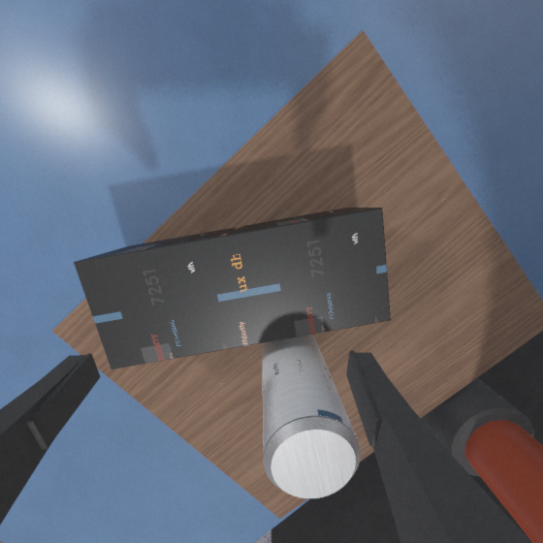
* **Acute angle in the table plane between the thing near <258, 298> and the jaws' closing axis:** 9°
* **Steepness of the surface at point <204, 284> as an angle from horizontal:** 0°
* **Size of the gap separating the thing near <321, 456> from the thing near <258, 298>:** 17 mm
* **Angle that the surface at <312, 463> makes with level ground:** 0°
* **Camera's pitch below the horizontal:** 77°
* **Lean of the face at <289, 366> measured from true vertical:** 0°
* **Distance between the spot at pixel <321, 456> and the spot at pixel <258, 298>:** 95 mm
